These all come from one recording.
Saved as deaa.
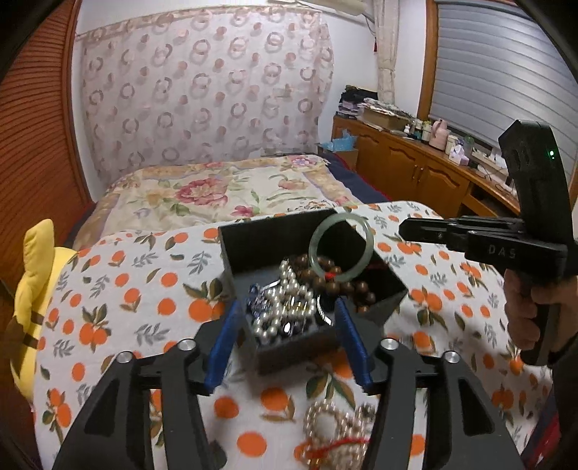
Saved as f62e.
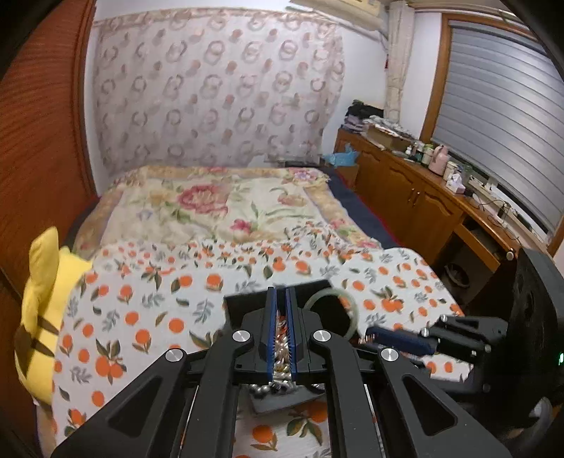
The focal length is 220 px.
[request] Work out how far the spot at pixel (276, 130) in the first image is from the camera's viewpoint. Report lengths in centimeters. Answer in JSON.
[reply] {"value_cm": 188.3}
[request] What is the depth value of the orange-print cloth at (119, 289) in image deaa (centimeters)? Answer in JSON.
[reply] {"value_cm": 19.7}
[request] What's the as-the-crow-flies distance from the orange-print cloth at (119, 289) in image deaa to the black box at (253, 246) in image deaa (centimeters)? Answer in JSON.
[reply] {"value_cm": 16.7}
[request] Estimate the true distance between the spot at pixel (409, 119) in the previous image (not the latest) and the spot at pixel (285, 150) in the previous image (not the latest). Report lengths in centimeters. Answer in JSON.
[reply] {"value_cm": 121.9}
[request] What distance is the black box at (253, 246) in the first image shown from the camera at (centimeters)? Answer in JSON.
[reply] {"value_cm": 22.5}
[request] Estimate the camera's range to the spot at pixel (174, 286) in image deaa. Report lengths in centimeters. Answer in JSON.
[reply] {"value_cm": 21.3}
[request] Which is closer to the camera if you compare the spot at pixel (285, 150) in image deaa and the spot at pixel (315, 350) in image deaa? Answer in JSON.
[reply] {"value": "spot at pixel (315, 350) in image deaa"}
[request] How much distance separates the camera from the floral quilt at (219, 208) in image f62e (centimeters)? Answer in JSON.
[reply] {"value_cm": 95.1}
